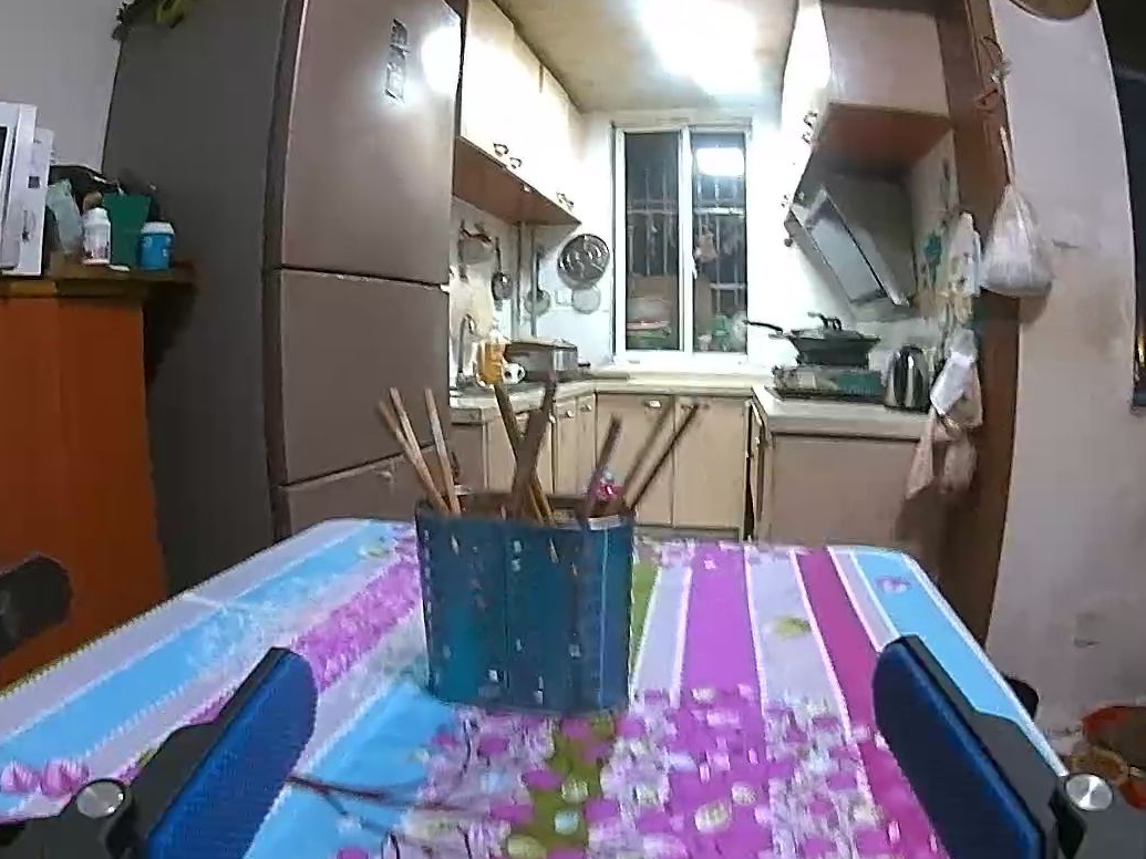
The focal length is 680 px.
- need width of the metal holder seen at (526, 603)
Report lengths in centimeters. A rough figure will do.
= 14
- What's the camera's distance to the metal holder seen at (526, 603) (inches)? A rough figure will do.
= 17
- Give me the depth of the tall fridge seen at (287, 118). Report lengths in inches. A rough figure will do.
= 36
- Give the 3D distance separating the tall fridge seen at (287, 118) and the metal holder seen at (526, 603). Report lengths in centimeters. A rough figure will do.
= 92
